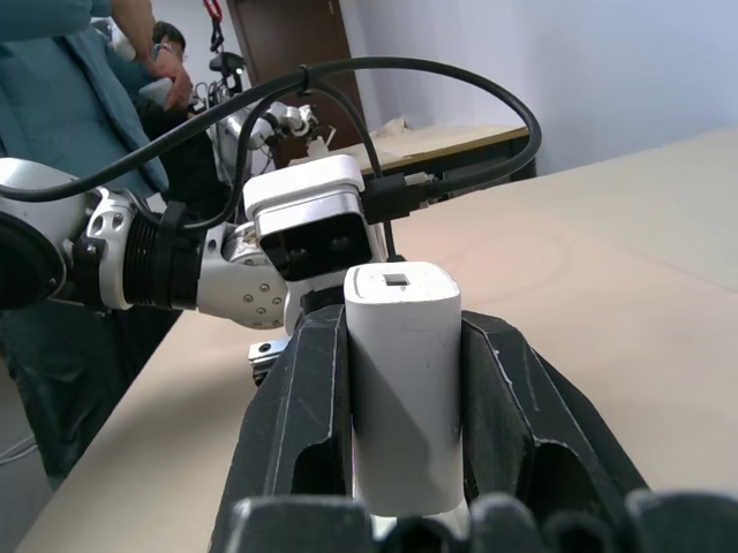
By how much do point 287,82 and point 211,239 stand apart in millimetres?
100

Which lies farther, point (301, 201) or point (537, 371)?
point (301, 201)

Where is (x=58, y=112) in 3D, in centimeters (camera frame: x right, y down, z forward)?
(-55.0, -29.4, 82.4)

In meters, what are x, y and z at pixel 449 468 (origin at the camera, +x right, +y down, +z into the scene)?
(0.017, 0.037, 0.088)

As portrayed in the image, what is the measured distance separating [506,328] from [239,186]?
177mm

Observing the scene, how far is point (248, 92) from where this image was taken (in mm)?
199

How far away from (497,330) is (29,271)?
24.9 centimetres

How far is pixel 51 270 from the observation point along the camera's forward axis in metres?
0.241

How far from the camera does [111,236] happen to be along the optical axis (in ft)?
0.806

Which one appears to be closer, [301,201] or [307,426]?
[307,426]

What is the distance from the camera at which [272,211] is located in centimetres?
17.2

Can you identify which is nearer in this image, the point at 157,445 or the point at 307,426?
the point at 307,426

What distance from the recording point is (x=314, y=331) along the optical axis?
0.265 feet

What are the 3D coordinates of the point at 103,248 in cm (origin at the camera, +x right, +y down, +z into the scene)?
(-13.9, -1.4, 24.5)

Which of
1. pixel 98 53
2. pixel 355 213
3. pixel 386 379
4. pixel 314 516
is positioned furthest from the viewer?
pixel 98 53

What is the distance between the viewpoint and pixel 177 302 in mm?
268

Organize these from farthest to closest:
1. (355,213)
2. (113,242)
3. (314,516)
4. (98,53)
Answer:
1. (98,53)
2. (113,242)
3. (355,213)
4. (314,516)

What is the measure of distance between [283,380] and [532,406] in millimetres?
36

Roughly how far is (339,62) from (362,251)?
0.095m

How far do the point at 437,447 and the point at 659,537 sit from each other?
43 mm

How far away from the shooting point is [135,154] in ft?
0.589

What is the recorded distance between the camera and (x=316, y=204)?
0.168 metres

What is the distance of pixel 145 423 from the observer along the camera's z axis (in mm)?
300
